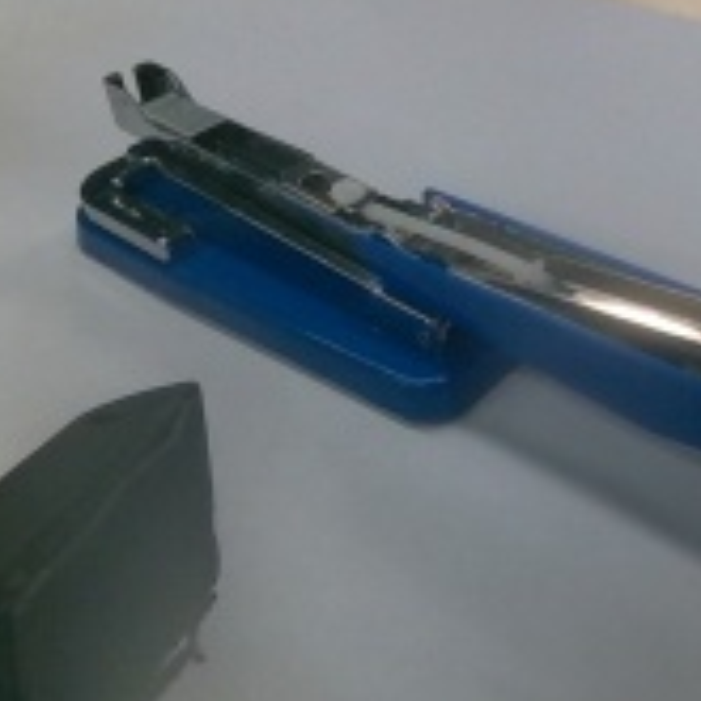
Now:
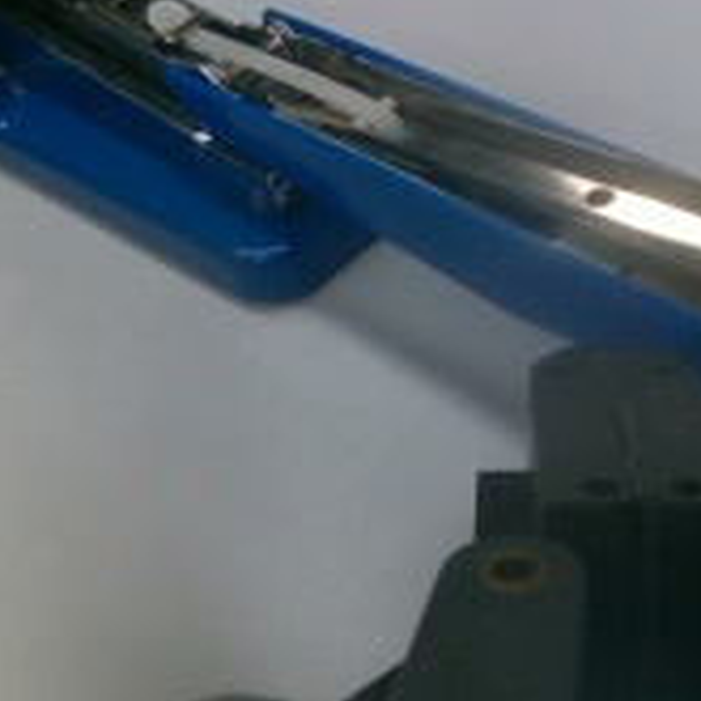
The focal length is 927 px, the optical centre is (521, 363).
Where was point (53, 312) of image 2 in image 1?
[245, 428]
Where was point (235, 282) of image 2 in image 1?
[399, 405]
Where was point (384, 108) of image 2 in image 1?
[536, 267]
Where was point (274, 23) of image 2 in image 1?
[434, 199]
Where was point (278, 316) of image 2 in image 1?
[437, 433]
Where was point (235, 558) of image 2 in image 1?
[427, 625]
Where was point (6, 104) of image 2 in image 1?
[192, 257]
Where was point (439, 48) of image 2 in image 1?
[537, 215]
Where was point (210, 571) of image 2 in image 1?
[408, 635]
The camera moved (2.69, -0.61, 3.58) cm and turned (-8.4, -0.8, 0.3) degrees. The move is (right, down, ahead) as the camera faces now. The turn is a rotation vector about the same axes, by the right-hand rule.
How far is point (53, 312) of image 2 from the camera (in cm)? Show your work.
Match in image 1: (245, 428)
Lens distortion: small
Without the rotation = (245, 428) rotated by (8.4, 0.8, -0.3) degrees = (259, 293)
Disparity in x = 259 - 53 = 206 px
Pixels from centre = 259 - 521 = -262 px
Depth = (focal length · move right - pixels from centre · move ahead) / disparity = (927 · 2.69 - (-262) · 3.58) / 206 = (2493.63 - (-937.96)) / 206 = 3431.59 / 206 = 16.7 cm
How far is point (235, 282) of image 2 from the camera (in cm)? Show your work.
Match in image 1: (399, 405)
Lens distortion: small
Without the rotation = (399, 405) rotated by (8.4, 0.8, -0.3) degrees = (412, 269)
Disparity in x = 412 - 235 = 177 px
Pixels from centre = 412 - 521 = -109 px
Depth = (focal length · move right - pixels from centre · move ahead) / disparity = (927 · 2.69 - (-109) · 3.58) / 177 = (2493.63 - (-390.22)) / 177 = 2883.85 / 177 = 16.3 cm
